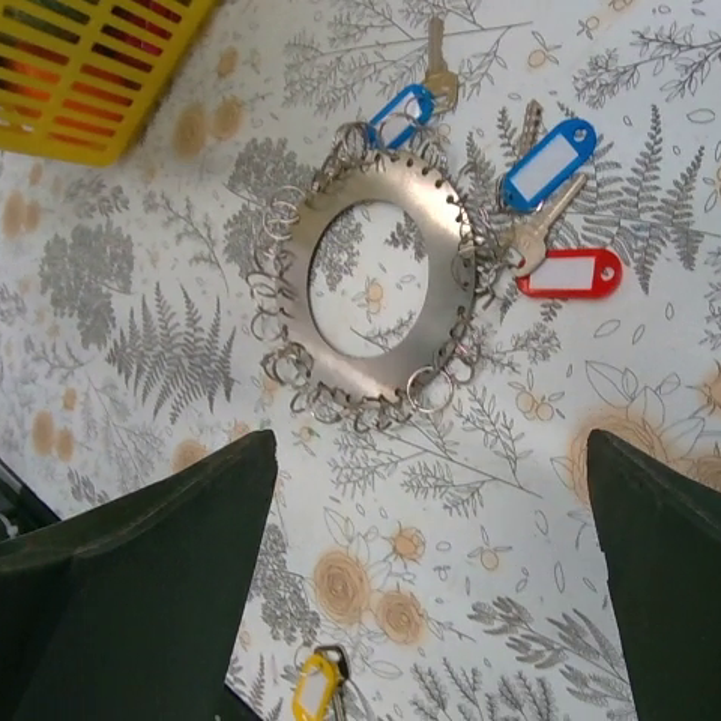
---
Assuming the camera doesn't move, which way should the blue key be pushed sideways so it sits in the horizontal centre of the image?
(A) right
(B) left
B
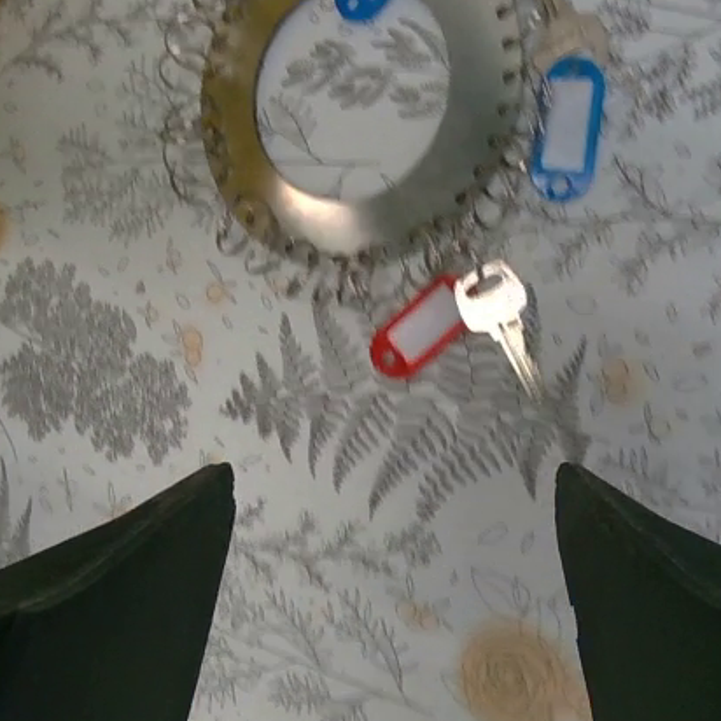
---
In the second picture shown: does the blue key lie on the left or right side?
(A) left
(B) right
B
